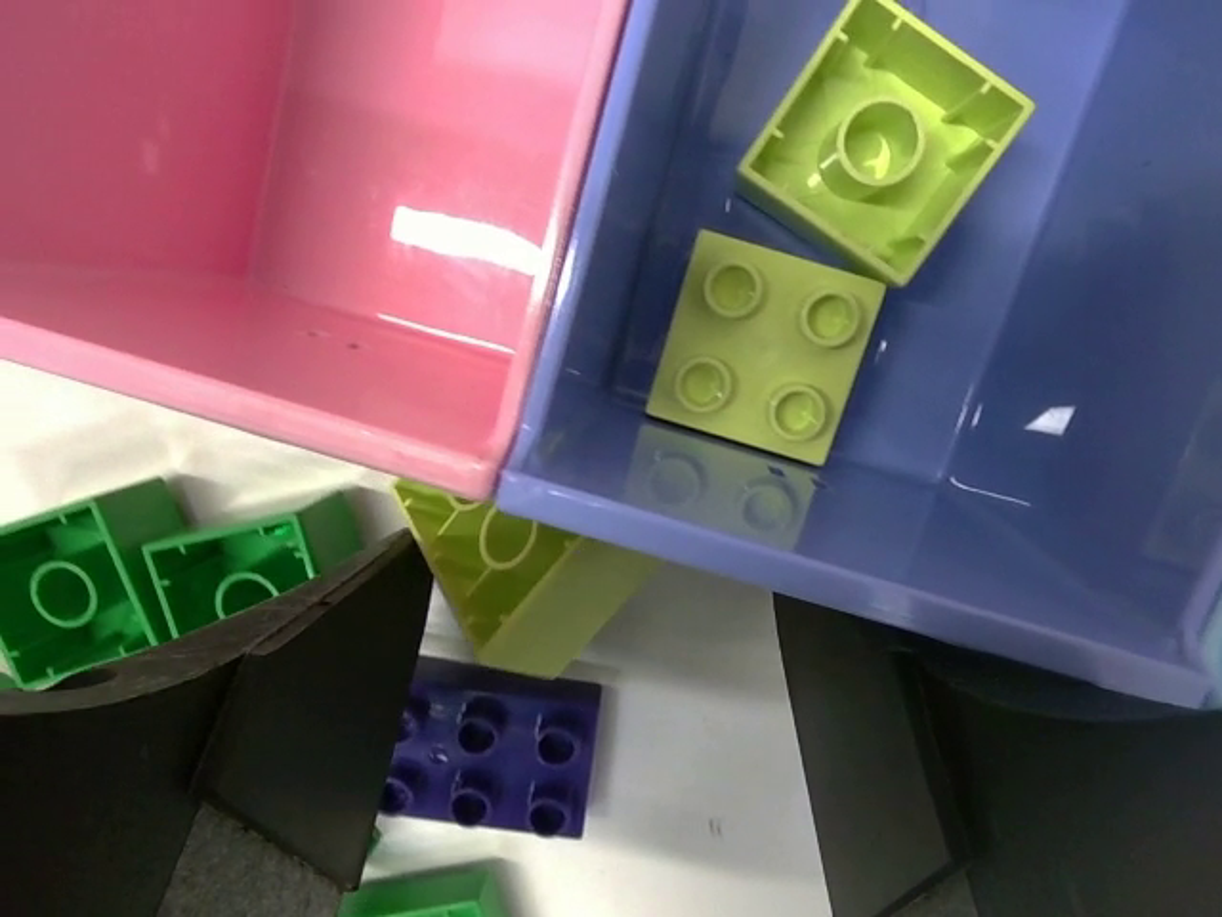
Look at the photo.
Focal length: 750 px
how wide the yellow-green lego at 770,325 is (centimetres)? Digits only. 3.1
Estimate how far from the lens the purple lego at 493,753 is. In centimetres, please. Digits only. 15.3
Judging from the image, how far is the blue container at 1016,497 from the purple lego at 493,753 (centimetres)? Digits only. 11.0
